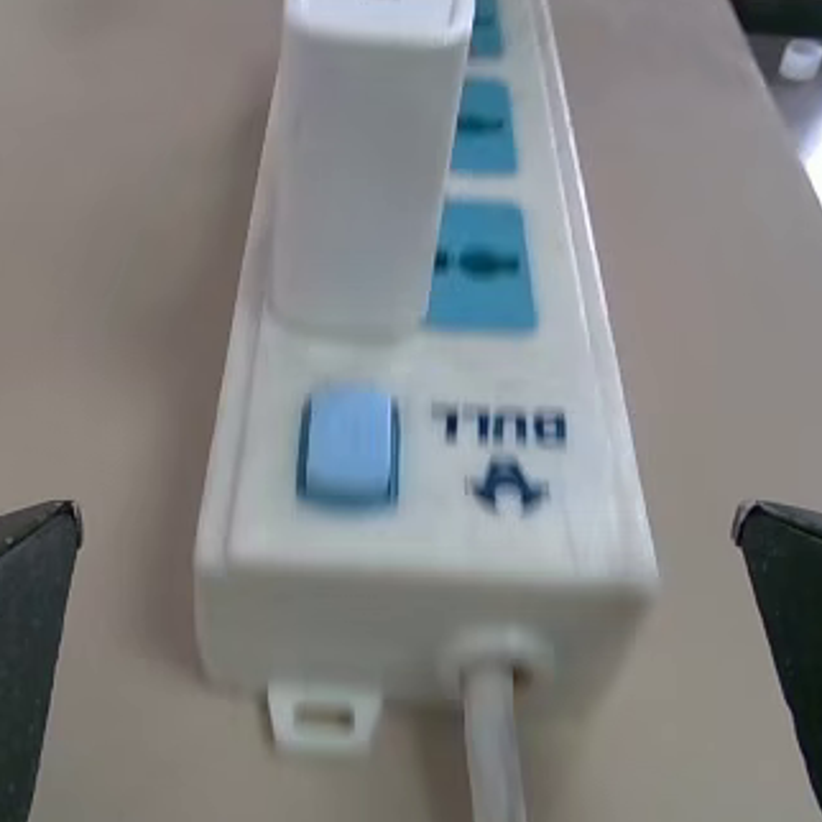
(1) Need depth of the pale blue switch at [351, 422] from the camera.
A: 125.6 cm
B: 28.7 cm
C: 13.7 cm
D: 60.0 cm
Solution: C
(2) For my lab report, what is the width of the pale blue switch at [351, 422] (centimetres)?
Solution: 1.3 cm
